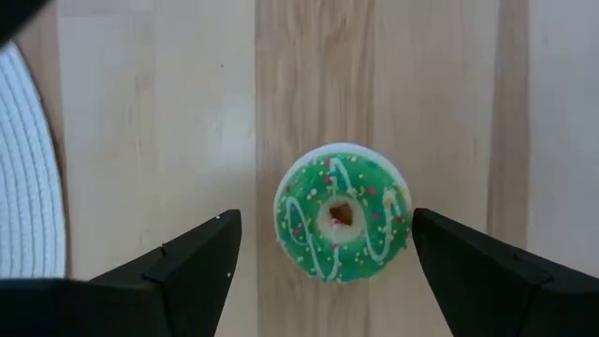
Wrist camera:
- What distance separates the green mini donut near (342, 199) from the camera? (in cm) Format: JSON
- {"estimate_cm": 10}
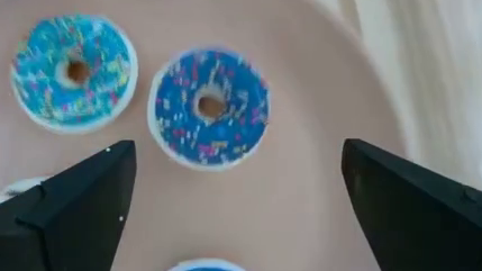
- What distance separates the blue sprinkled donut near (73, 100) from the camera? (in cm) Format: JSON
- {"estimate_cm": 13}
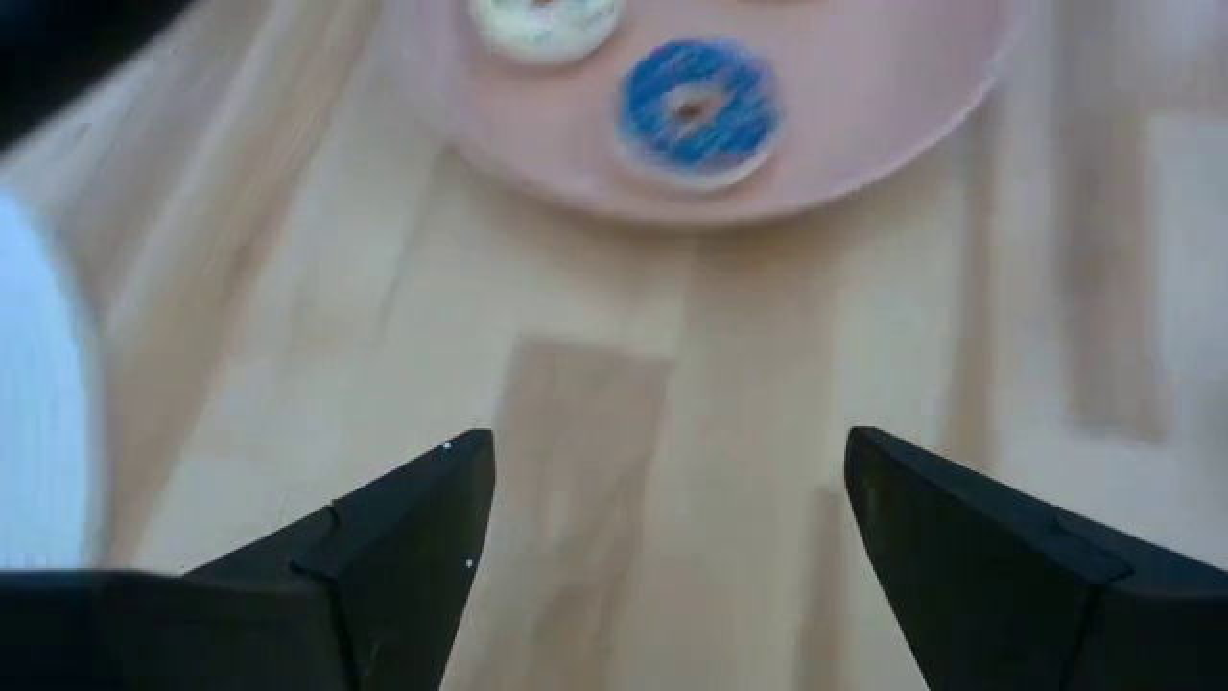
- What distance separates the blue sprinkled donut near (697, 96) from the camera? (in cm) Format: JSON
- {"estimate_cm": 18}
